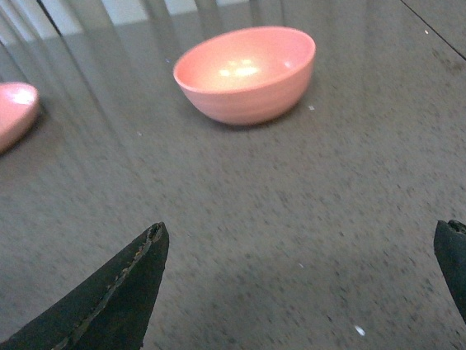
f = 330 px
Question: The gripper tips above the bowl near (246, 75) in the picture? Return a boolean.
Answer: False.

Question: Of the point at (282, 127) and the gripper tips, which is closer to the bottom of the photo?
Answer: The gripper tips are closer to the bottom edge than the point at (282, 127).

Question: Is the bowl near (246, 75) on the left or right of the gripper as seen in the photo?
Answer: Left, I think.

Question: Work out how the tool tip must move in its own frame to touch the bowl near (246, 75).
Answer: Move the gripper 3.0 centimetres left, 3.8 centimetres down and 29.2 centimetres forward.

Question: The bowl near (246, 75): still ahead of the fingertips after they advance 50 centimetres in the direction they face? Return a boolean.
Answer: false

